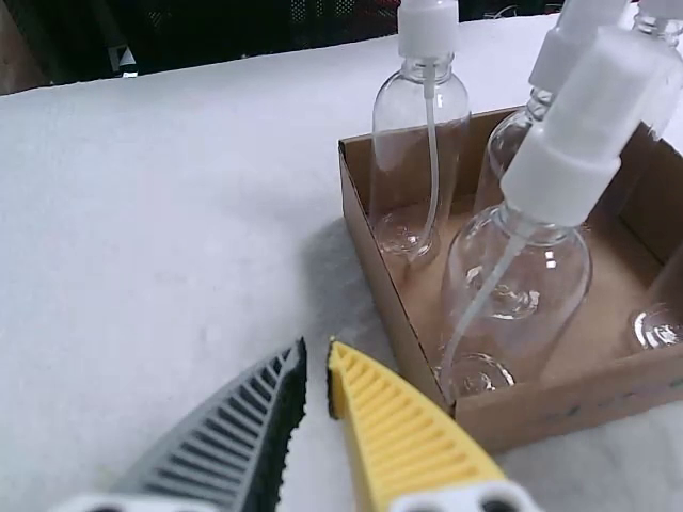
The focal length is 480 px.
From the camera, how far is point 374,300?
0.262 meters

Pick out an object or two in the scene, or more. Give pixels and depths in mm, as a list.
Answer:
- box [375, 267]: 238 mm

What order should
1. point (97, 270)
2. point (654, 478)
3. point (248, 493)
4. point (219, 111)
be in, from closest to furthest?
point (248, 493), point (654, 478), point (97, 270), point (219, 111)

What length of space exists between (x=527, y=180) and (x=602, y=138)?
0.021 m

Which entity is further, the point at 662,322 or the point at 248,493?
the point at 662,322

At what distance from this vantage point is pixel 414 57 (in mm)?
192

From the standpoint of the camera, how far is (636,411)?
0.706 ft

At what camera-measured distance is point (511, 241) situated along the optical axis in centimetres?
14.6

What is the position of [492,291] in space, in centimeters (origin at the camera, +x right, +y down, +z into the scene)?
(5.0, 1.2, 16.2)

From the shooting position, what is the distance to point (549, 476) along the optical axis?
203mm

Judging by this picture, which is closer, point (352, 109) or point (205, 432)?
point (205, 432)

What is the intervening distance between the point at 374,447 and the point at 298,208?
0.230 meters

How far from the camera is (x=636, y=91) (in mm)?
103

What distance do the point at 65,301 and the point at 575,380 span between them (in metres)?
0.257

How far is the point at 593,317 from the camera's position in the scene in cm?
25.7

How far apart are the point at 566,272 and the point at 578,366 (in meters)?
0.112

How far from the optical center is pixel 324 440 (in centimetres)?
21.4

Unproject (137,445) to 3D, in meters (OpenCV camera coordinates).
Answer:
(-0.092, 0.084, 0.216)
